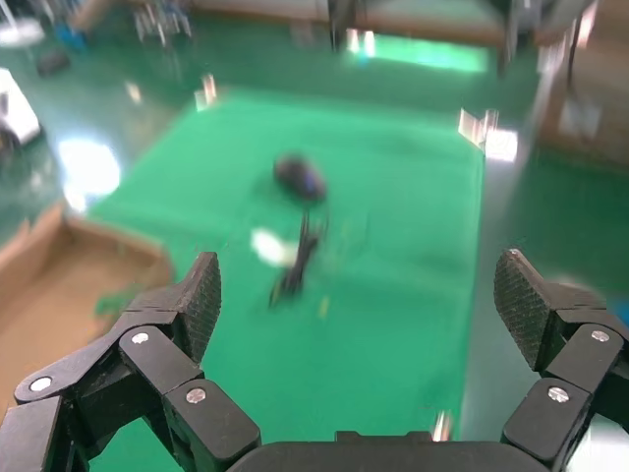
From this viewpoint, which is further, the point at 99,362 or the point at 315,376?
the point at 315,376

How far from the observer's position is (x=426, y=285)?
0.51m

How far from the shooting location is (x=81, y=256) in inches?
21.44

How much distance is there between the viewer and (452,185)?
618 mm

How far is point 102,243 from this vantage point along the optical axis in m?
0.54

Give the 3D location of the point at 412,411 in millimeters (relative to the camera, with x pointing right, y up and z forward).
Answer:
(96, -171, 410)

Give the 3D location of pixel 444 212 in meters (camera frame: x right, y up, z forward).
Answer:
(0.180, 0.032, 0.583)

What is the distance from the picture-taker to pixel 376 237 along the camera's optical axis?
56.0cm

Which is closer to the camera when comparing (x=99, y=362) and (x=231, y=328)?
(x=99, y=362)

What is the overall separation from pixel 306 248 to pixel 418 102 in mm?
378

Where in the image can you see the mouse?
(300, 176)

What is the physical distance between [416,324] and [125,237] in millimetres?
355

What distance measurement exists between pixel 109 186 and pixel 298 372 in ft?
1.34

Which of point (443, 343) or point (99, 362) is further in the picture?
point (443, 343)

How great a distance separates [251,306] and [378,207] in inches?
8.83

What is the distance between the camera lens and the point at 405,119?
2.379 feet

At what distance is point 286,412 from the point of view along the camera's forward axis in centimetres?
41.6

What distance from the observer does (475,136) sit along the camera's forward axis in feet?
2.25
